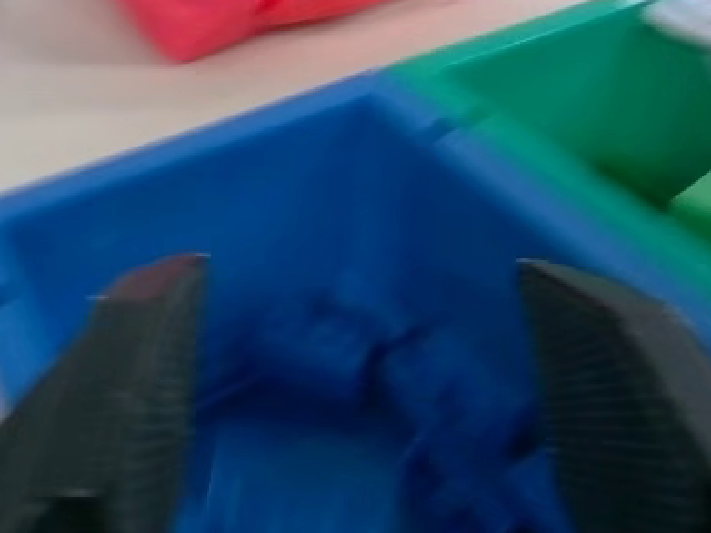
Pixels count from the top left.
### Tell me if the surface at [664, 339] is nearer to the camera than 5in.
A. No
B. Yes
B

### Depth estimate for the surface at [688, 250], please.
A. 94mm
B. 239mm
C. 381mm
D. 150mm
D

